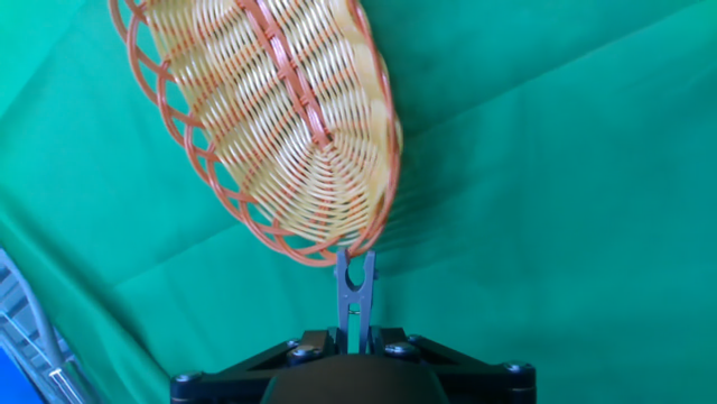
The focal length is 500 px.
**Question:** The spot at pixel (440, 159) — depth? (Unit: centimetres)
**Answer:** 26.2 cm or so.

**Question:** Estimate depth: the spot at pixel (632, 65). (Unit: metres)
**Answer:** About 0.205 m from the camera.

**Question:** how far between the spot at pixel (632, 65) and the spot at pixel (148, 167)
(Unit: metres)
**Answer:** About 0.328 m, straight-line.

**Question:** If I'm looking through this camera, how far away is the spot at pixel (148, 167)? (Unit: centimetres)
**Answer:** The depth is 38.7 cm.

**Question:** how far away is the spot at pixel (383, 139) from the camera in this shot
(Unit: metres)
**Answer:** The spot at pixel (383, 139) sits about 0.247 m away.

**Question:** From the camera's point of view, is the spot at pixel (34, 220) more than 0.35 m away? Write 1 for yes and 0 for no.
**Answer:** 1

